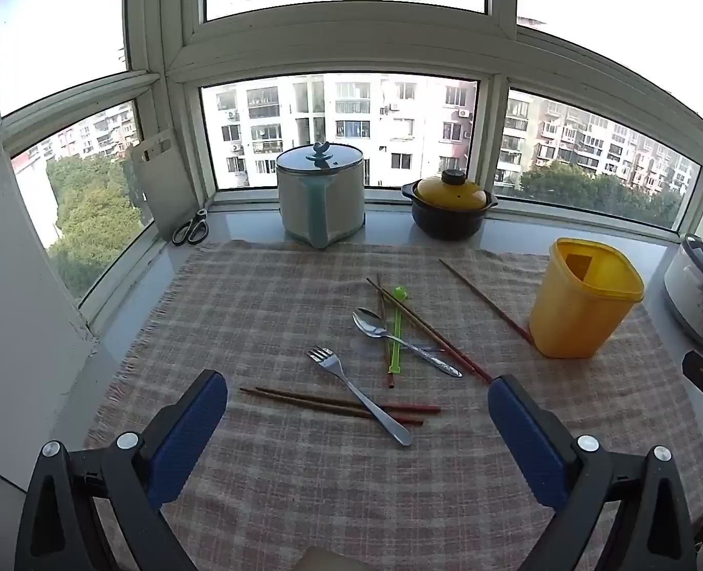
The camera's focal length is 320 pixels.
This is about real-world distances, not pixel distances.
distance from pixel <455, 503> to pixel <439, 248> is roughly 44.1 centimetres
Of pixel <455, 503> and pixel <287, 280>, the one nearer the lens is pixel <455, 503>.
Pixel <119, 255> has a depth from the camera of 53.4 centimetres.
